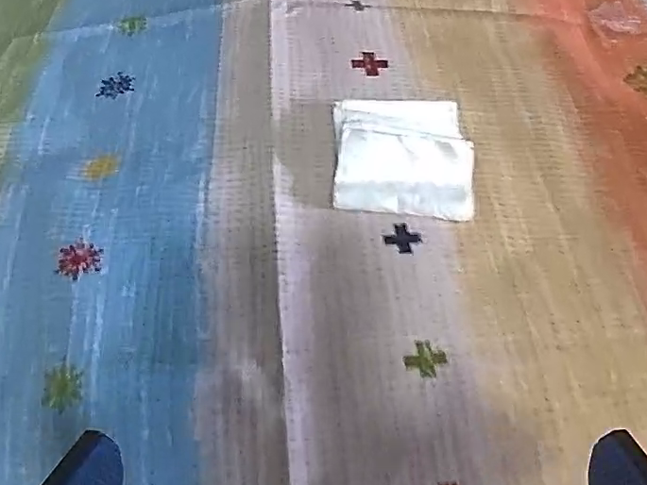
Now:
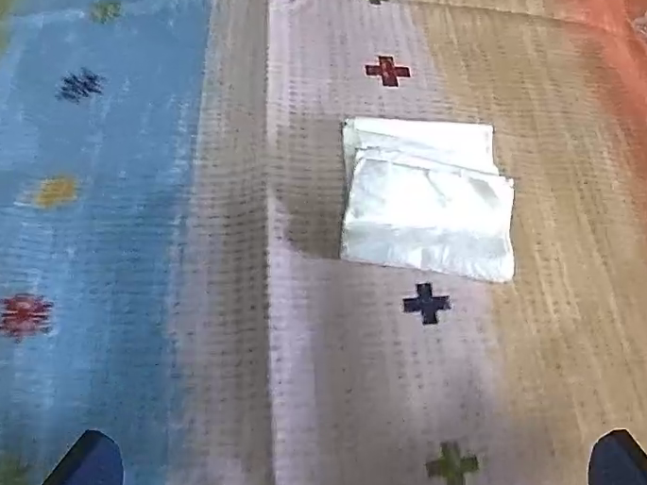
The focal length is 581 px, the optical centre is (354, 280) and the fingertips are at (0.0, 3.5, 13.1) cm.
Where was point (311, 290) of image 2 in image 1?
[309, 231]
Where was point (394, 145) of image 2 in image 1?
[373, 119]
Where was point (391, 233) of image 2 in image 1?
[372, 186]
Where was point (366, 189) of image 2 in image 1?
[351, 151]
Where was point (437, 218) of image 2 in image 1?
[409, 173]
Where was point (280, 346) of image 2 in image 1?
[285, 272]
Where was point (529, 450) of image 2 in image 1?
[489, 349]
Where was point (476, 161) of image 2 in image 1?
[442, 129]
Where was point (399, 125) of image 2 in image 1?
[377, 105]
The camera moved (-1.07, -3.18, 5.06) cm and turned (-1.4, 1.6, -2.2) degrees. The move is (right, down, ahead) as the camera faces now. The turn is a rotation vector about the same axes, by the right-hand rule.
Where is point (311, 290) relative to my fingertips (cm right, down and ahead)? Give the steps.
Match in image 1: (309, 231)
Lens distortion: small
Without the rotation = (309, 231) rotated by (1.4, -1.6, 2.2) degrees = (295, 215)
Shift in y = 215 - 290 = -75 px
Pixels from centre = 215 - 280 = -65 px
Depth = (focal length * move down - pixels from centre * move ahead) / shift = (581 * (-3.18) - (-65) * 5.06) / (-75) = (-1847.58 - (-328.9)) / (-75) = -1518.68 / (-75) = 20.2 cm
Right of the camera = (x - centre x) * depth / focal length = (311 - 354) * 20.2 / 581 = -1.5 cm
Down from the camera = (y - centre y) * depth / focal length = (290 - 280) * 20.2 / 581 = 0.3 cm
Offset = (right, down, depth) - fingertips = (-1.5, 0.3, 20.2) - (0.0, 3.5, 13.1) = (-1.5, -3.2, 7.1) cm
Is that point where the fingertips would close? no
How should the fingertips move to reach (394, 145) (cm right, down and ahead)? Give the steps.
Match in image 1: (373, 119)
Lens distortion: too large to triangulate
Depth: about 22.2 cm
Right of the camera = (x - centre x) * depth / focal length = (394 - 354) * 22.2 / 581 = 1.5 cm
Down from the camera = (y - centre y) * depth / focal length = (145 - 280) * 22.2 / 581 = -5.2 cm
Offset = (right, down, depth) - fingertips = (1.5, -5.2, 22.2) - (0.0, 3.5, 13.1) = (1.5, -8.7, 9.1) cm
Is that point where the fingertips would close? no
